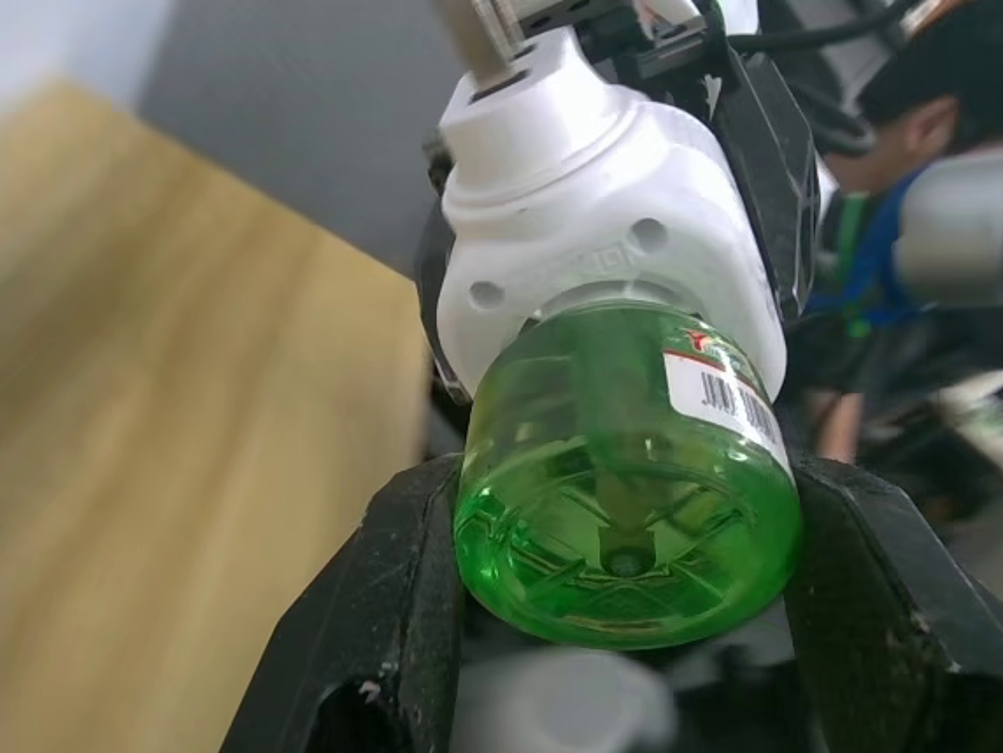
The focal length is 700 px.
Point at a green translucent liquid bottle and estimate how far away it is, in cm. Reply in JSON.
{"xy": [628, 518], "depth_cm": 7.8}
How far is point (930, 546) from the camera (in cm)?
6.7
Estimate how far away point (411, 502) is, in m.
0.079
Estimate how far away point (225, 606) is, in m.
0.305
